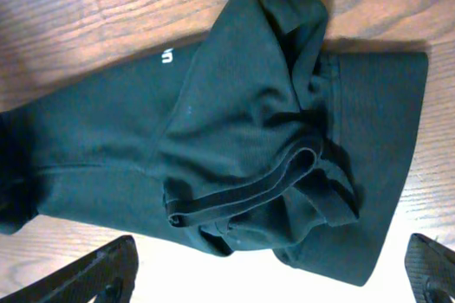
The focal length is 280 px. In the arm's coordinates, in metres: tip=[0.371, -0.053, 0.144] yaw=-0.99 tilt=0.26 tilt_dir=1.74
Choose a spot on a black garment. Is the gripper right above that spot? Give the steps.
Black garment: at (251, 134)
Where the gripper would land: (312, 145)
Gap right in the picture ≈ -0.052 m
Gap up in the picture ≈ 0.004 m
Picture right, in the arm's axes = (cos(yaw), sin(yaw)) = (cos(-0.99), sin(-0.99)) = (0.549, -0.836)
Picture up, in the arm's axes = (-sin(yaw), cos(yaw)) = (0.836, 0.549)
Move = gap right * picture right + gap up * picture up = -0.052 * (0.549, -0.836) + 0.004 * (0.836, 0.549) = (-0.025, 0.046) m
Target = tip + move = (0.371, -0.053) + (-0.025, 0.046) = (0.346, -0.007) m
Distance to move = sqrt((-0.025)^2 + 0.046^2) = 0.052 m
Lined up (within 0.02 m)? 0.052 >= 0.02, so no
